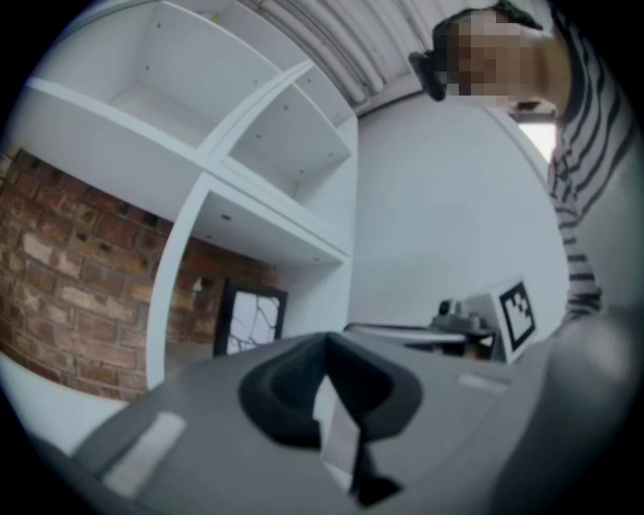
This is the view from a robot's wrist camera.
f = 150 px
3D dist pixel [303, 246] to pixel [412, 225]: 52.0 cm.
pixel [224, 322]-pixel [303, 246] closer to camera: Pixel [224, 322].
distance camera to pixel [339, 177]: 41.7 cm.
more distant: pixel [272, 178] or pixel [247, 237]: Pixel [272, 178].
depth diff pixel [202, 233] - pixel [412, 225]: -31.7 cm.
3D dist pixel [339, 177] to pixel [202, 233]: 38.0 cm.
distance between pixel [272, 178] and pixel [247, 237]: 32.5 cm.
